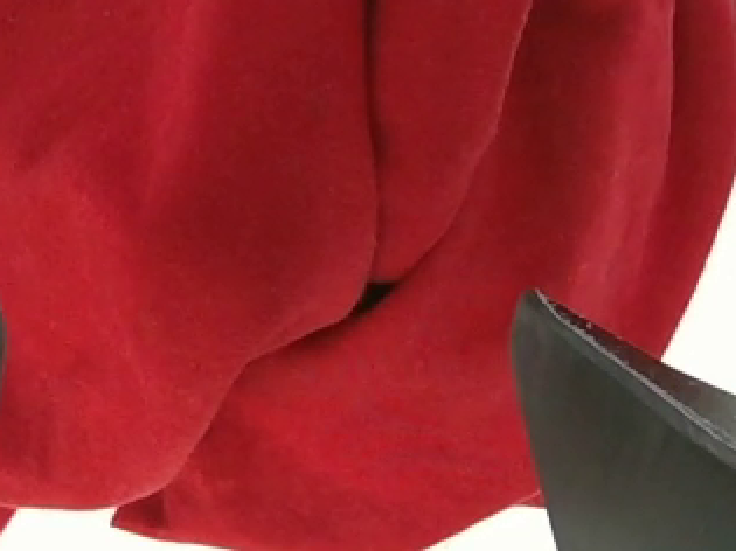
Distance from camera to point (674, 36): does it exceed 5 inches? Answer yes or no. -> yes
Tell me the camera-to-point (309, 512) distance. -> about 10.6 inches
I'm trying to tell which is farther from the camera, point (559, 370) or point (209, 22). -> point (209, 22)
